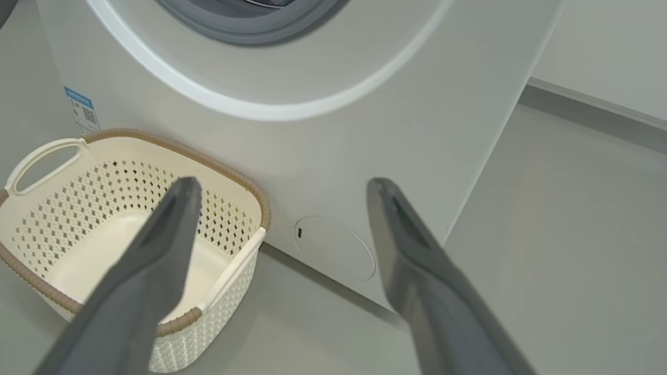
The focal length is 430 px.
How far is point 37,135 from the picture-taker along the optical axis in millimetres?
658

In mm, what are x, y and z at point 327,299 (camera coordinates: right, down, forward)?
(-9, 137, 531)

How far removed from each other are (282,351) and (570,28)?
0.737m

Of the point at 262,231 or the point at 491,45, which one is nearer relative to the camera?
the point at 491,45

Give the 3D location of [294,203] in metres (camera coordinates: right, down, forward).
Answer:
(-0.043, 0.016, 0.466)

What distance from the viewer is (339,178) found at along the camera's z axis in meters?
0.419

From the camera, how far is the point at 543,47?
0.946 ft

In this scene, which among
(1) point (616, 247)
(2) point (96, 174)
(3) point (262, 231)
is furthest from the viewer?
(1) point (616, 247)

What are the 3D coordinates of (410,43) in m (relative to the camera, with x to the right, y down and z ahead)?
(0.057, -0.108, 0.327)

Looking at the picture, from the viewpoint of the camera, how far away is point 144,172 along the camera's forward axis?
0.510m

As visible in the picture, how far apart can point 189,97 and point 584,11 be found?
0.701 metres

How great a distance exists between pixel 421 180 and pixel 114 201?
1.280 feet

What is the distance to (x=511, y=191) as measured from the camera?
742 mm

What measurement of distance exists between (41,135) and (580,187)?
0.923 m

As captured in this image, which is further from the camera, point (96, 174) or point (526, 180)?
point (526, 180)

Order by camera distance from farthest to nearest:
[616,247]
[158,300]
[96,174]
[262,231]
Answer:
[616,247]
[96,174]
[262,231]
[158,300]

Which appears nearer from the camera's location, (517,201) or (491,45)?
(491,45)

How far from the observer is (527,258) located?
0.636 meters

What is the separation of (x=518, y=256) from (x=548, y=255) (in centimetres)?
4.4

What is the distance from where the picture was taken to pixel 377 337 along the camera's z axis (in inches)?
19.95

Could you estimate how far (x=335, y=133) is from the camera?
15.32 inches

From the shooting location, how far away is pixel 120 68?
0.461 m

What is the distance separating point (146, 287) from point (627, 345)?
0.643m
